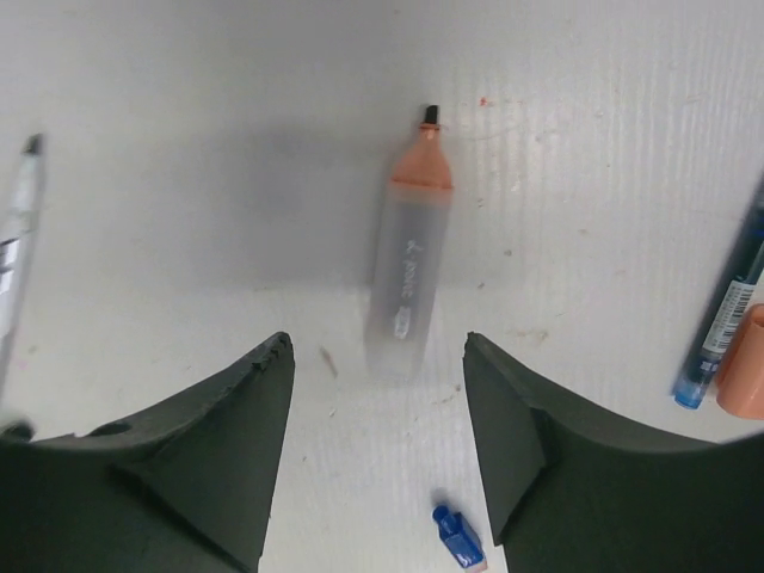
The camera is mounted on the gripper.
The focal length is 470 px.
the blue cap located at 460,540 camera range	9 inches
TCP lateral offset to the orange cap located at 741,370	right 6 inches
Euclidean distance to the blue pen located at 735,289 from fingertips	6 inches
the blue cap located at 460,540 left-right relation to gripper	right
